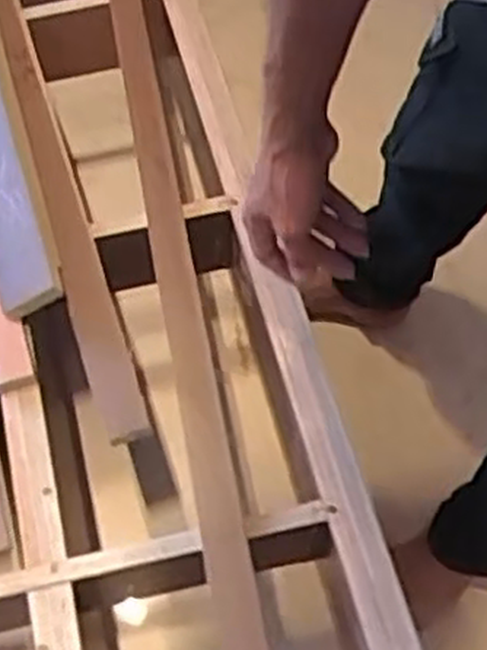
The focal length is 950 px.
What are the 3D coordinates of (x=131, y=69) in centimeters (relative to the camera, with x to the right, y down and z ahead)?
(-13.4, -30.7, 112.0)

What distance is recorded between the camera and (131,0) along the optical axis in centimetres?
118.4

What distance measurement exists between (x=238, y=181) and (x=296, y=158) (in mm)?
373

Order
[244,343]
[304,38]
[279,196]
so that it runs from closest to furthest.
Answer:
[304,38], [279,196], [244,343]

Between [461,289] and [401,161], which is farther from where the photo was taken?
[461,289]

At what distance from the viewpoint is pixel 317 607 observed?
3.778 feet

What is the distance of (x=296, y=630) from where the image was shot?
1137 millimetres

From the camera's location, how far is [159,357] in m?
1.220

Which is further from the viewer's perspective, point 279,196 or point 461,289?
point 461,289

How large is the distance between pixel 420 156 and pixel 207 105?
353 millimetres

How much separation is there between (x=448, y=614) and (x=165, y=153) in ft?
2.089

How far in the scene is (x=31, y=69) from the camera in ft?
3.686

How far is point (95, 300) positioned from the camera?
98.6cm

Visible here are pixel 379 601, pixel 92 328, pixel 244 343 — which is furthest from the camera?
pixel 244 343

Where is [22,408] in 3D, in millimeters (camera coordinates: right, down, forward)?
(-221, 84, 936)

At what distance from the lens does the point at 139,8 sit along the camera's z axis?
1179 millimetres

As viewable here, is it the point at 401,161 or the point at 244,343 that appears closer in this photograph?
the point at 401,161

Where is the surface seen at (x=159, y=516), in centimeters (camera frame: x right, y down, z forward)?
(-10.8, 24.6, 121.3)

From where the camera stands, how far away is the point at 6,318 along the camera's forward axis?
952 millimetres

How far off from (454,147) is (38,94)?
0.551 m

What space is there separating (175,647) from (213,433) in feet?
1.212

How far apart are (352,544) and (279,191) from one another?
1.124 feet

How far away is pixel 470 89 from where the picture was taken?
723 millimetres
